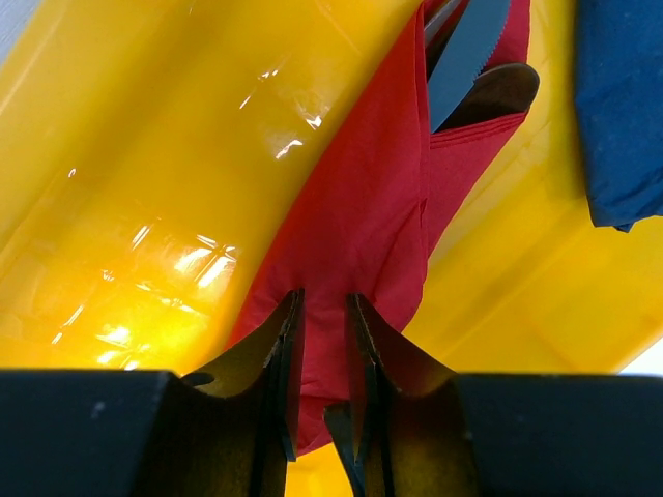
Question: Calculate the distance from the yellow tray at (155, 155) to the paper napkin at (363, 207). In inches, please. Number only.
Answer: 2.7

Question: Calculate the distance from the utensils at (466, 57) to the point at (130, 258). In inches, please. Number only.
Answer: 5.1

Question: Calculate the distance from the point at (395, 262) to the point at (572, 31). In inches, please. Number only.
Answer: 4.2

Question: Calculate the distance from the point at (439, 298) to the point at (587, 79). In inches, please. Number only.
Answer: 4.7

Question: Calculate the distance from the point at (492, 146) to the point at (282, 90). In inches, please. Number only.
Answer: 2.9

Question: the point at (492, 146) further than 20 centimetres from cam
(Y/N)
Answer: N.

